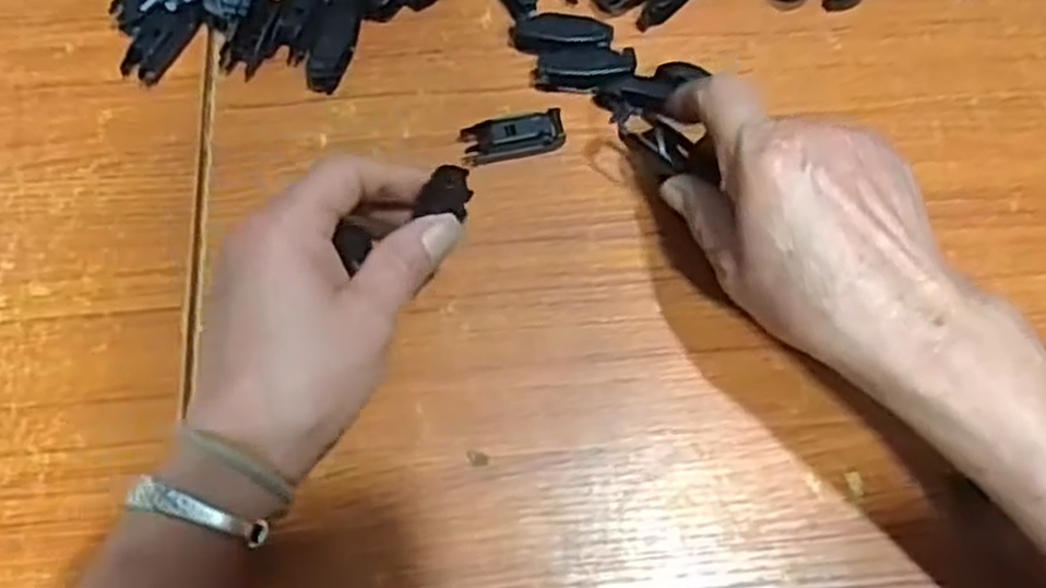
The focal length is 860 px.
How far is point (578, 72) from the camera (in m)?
0.426
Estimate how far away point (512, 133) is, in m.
0.408
